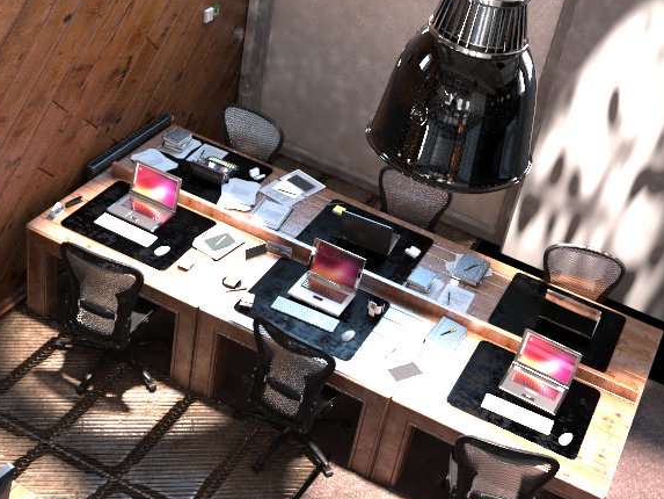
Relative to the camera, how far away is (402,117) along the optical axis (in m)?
2.55

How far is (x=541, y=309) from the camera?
697cm

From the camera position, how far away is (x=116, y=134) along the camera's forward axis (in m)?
7.81

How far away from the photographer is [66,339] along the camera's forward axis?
7.18 m

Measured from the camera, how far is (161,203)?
737cm

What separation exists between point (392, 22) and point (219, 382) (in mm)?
3334

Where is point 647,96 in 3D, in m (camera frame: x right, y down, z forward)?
(2.32, -1.12, 7.40)

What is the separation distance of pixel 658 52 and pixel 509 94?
17.1 ft

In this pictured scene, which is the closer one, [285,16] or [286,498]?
[286,498]

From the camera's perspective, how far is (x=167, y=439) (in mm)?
6723

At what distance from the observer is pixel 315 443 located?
6.75 m

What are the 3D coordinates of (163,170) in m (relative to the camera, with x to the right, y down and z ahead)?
(-1.26, -0.60, 7.76)

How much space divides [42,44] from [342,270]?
94.7 inches

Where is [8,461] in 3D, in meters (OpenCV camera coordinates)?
(-1.95, 1.27, 6.42)

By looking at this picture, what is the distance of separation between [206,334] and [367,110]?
305 centimetres

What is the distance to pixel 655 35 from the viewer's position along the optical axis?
7141 millimetres

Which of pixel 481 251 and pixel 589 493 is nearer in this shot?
pixel 589 493

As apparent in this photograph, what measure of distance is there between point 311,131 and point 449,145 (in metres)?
6.93

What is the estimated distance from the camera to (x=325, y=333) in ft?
21.7

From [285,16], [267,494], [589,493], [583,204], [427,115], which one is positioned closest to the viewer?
[427,115]

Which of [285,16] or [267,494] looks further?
[285,16]

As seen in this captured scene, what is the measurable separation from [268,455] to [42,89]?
277cm

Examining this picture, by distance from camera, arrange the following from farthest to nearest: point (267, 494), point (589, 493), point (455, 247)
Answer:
point (455, 247) > point (267, 494) > point (589, 493)
